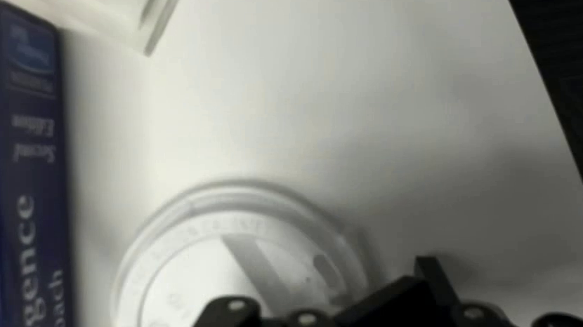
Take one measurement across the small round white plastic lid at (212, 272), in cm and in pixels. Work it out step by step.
Actual span ≈ 7.9 cm
Endpoints: (112, 316), (332, 221)
Span in pixels = √((332 − 112)² + (316 − 221)²) = 240 px
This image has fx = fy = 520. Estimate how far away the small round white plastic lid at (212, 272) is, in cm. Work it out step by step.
Depth = focal length × actual span / span in pixels = 520 × 7.9 / 240 = 17.1 cm
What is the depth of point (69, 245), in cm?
17.0
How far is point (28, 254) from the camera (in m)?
0.146
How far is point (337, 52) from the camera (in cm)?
16.6
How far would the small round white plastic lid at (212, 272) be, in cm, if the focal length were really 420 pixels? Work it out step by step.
Depth = focal length × actual span / span in pixels = 420 × 7.9 / 240 = 13.8 cm
